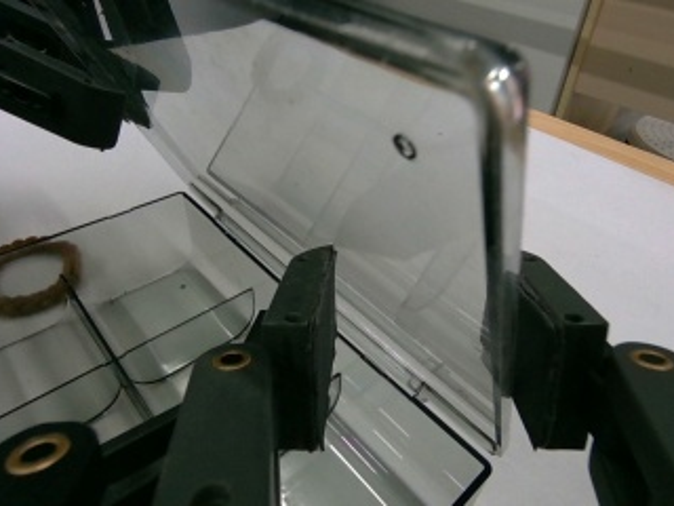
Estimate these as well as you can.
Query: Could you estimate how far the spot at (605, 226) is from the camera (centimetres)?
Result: I'd estimate 28.5 centimetres.
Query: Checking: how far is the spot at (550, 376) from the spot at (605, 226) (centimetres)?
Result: Just about 25.9 centimetres.
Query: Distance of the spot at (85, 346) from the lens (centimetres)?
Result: 20.8 centimetres, roughly.
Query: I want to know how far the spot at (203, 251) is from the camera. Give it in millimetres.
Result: Close to 260 millimetres.
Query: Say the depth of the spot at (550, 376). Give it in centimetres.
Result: The depth is 7.1 centimetres.
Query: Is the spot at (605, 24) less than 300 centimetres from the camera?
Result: Yes
